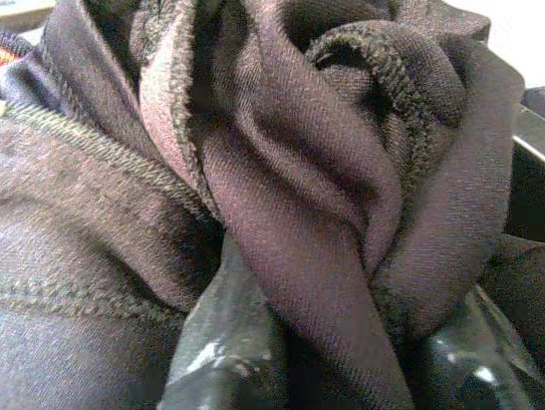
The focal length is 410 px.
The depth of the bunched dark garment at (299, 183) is 6.5 centimeters.
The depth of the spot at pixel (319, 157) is 6.4 centimeters.
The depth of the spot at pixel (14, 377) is 7.0 centimeters.
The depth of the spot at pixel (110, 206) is 7.8 centimeters.
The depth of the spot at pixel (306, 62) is 6.4 centimeters.
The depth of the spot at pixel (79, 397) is 6.8 centimeters.
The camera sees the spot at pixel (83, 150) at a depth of 8.1 centimeters.
